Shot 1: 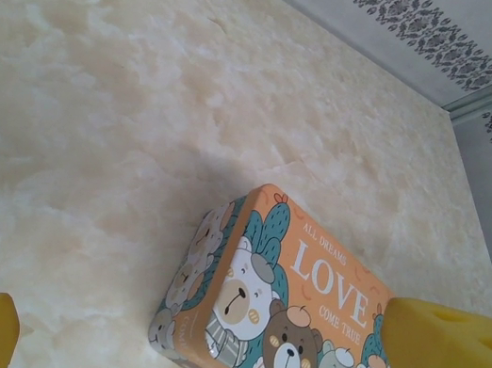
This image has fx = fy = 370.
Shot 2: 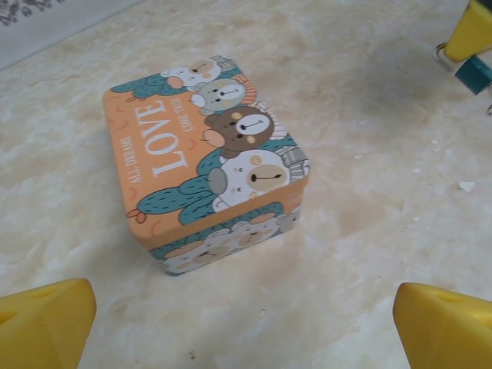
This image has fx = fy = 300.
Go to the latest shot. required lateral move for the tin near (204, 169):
Left
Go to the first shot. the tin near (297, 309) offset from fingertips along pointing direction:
115 millimetres
